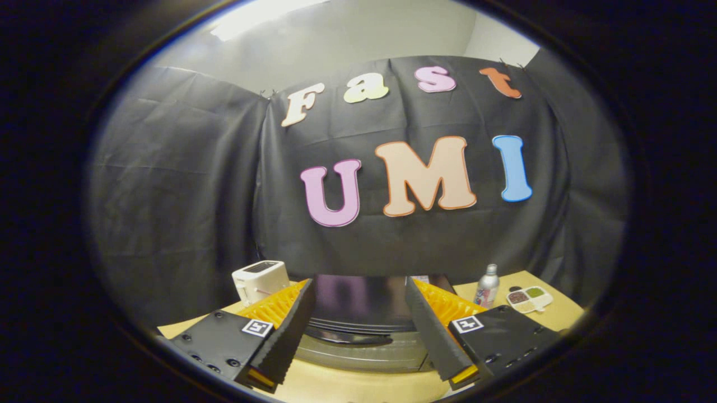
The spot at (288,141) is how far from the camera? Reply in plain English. 847 mm from the camera.
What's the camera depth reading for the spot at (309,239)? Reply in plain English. Depth: 798 mm.
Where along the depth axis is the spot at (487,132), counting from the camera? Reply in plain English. Looks like 539 mm.
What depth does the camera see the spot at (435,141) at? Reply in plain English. Looks like 610 mm.
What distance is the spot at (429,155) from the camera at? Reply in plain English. 617 mm or so.
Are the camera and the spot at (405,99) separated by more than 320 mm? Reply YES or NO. YES
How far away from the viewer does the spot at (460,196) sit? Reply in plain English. Its depth is about 591 mm.
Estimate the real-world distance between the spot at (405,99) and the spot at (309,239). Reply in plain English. Looks like 835 mm.
